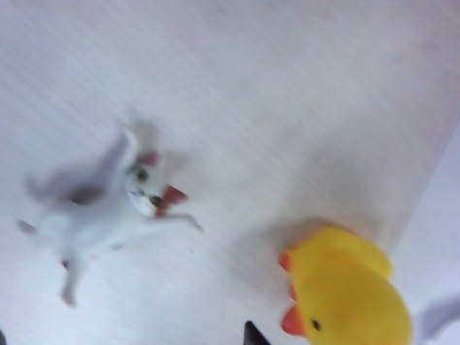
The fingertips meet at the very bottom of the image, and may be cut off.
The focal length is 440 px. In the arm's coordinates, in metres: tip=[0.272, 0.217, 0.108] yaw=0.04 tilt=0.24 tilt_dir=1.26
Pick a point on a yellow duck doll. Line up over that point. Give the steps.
Yellow duck doll: at (349, 311)
Spot straight below the gripper: (132, 191)
Offset right in the picture: about 0.071 m
Offset up in the picture: about -0.027 m
Picture right, in the arm's axes = (cos(yaw), sin(yaw)) = (cos(0.04), sin(0.04)) = (0.999, 0.040)
Picture up, in the arm's axes = (-sin(yaw), cos(yaw)) = (-0.040, 0.999)
Move = offset right * picture right + offset up * picture up = 0.071 * (0.999, 0.040) + (-0.027) * (-0.040, 0.999) = (0.072, -0.024) m
Goal = tip + move = (0.272, 0.217) + (0.072, -0.024) = (0.344, 0.193) m
Length of the move = sqrt(0.072^2 + (-0.024)^2) = 0.076 m
Lined up already (within 0.02 m)? 0.076 >= 0.02, so no
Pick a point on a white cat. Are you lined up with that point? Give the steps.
White cat: at (129, 210)
Spot straight below the gripper: (132, 191)
Offset right in the picture: about 0.000 m
Offset up in the picture: about -0.008 m
Picture right, in the arm's axes = (cos(yaw), sin(yaw)) = (cos(0.04), sin(0.04)) = (0.999, 0.040)
Picture up, in the arm's axes = (-sin(yaw), cos(yaw)) = (-0.040, 0.999)
Move = offset right * picture right + offset up * picture up = 0.000 * (0.999, 0.040) + (-0.008) * (-0.040, 0.999) = (0.000, -0.008) m
Goal = tip + move = (0.272, 0.217) + (0.000, -0.008) = (0.272, 0.209) m
Length of the move = sqrt(0.000^2 + (-0.008)^2) = 0.008 m
Lined up (within 0.02 m)? 0.008 < 0.02, so yes
